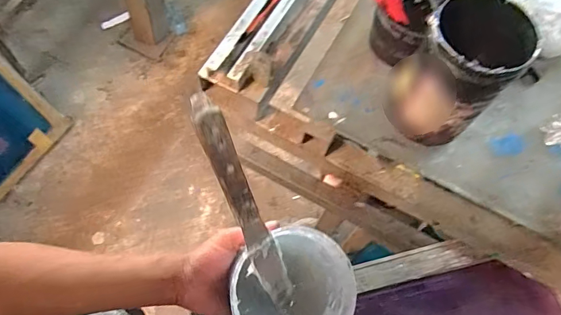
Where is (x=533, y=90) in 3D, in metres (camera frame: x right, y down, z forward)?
(0.358, -0.092, 0.671)

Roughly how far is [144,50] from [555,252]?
58.00 inches

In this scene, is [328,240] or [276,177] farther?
[276,177]

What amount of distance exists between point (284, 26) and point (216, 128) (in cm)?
38.4

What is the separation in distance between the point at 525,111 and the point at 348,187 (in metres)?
0.260

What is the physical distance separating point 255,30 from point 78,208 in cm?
101.2

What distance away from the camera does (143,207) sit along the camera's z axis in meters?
1.403

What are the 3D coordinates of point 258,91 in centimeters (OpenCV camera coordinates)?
(-3.3, -9.2, 62.9)

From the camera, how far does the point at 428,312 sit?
2.075ft

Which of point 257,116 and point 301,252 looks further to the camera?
point 257,116

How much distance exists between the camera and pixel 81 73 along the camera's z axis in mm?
1571

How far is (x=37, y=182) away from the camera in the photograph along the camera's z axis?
1.354 metres

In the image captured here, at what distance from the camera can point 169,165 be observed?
4.801 feet

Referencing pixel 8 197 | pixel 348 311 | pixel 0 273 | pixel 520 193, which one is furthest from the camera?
pixel 8 197

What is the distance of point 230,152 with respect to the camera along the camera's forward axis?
35.1 centimetres

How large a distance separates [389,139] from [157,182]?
100.2 cm

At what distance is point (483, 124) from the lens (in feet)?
2.066

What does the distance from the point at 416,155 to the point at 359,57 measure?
0.173 metres

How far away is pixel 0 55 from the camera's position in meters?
1.222

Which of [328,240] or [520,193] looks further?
[520,193]

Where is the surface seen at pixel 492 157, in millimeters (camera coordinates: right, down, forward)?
(280, 3, 611)

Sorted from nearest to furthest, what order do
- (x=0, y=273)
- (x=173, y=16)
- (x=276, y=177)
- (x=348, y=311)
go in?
1. (x=0, y=273)
2. (x=348, y=311)
3. (x=276, y=177)
4. (x=173, y=16)

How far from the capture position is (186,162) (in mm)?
1481
